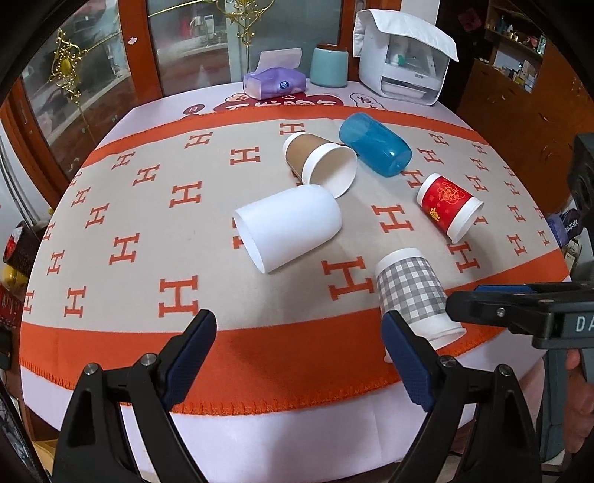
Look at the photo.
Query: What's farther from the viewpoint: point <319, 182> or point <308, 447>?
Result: Point <319, 182>.
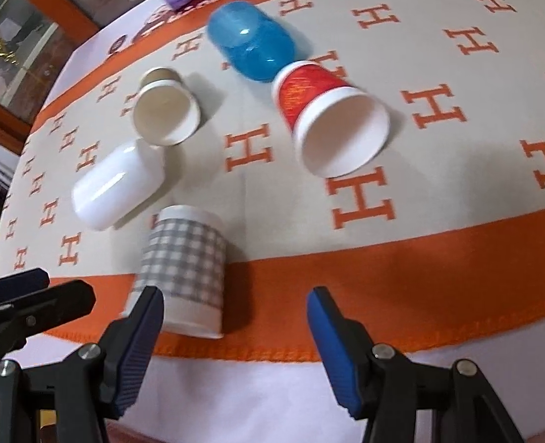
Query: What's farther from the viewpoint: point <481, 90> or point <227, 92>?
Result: Point <227, 92>.
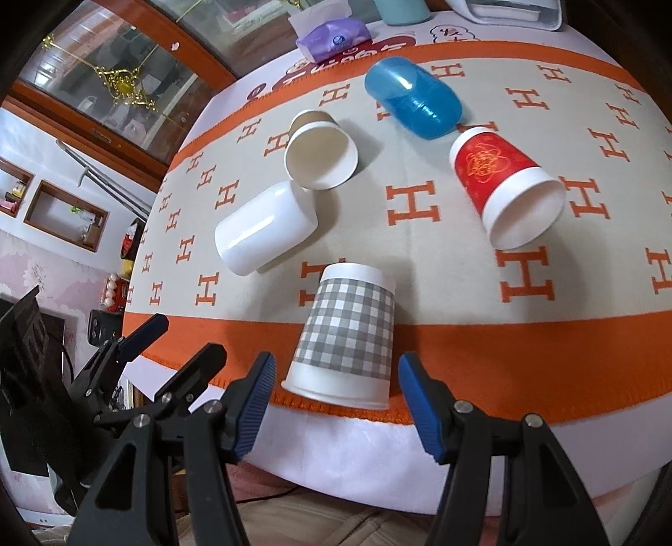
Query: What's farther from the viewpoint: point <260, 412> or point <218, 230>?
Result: Point <218, 230>.
